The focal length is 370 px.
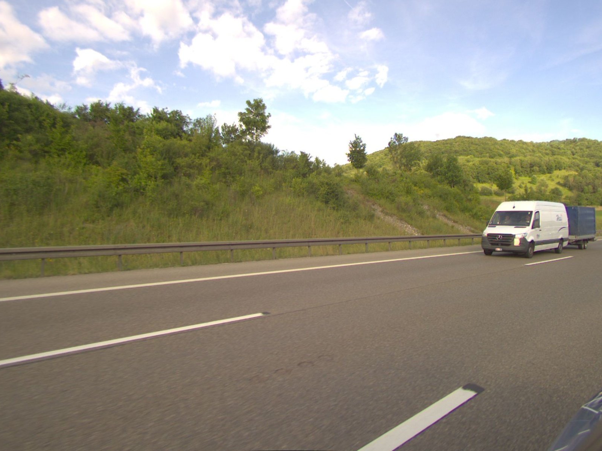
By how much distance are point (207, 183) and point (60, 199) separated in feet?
27.7

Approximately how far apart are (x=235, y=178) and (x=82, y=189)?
10250mm

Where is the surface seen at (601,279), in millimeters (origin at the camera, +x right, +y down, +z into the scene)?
(7812, 1344, 9910)

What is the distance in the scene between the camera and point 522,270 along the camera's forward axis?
38.7 feet

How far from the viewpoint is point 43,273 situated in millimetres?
10369

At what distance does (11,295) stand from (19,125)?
17.9m

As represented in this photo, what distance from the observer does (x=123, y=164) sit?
66.2 feet

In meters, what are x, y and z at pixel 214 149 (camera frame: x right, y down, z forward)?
(-6.38, -5.37, 27.32)

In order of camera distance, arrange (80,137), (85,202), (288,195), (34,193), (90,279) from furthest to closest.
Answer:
(288,195) → (80,137) → (85,202) → (34,193) → (90,279)

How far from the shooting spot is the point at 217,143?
29935 millimetres

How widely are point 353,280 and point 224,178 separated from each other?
17802mm

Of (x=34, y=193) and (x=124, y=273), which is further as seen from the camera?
(x=34, y=193)

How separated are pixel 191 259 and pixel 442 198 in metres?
35.7

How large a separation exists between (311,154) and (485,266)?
24.0 m

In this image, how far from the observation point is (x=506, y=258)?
1553cm

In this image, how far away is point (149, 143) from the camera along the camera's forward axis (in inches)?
907

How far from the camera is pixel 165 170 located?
22183 mm

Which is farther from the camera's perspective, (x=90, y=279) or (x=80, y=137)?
(x=80, y=137)

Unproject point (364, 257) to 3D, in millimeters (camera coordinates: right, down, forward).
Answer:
(2593, 1244, 15277)

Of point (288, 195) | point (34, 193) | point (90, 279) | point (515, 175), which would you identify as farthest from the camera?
point (515, 175)

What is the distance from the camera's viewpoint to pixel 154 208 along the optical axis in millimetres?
19032

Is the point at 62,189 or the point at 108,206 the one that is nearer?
the point at 108,206

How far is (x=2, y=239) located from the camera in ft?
41.4
